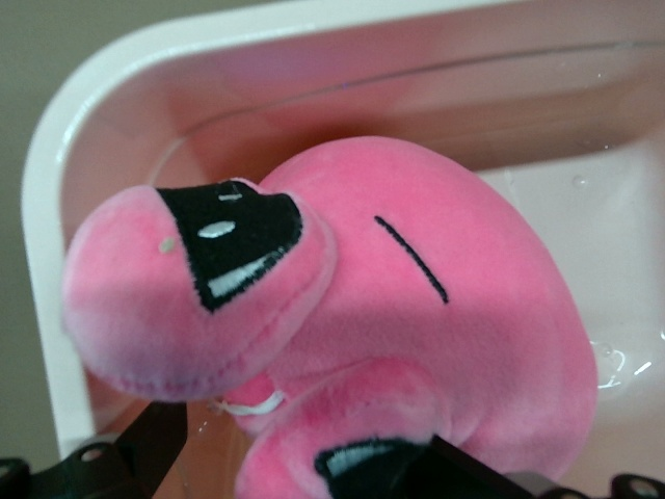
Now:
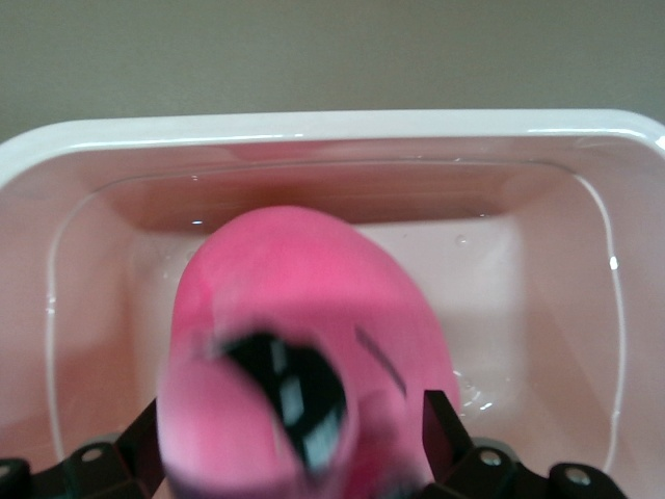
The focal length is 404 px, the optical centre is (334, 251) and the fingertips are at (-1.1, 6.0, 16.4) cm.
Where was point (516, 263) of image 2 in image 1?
[654, 199]
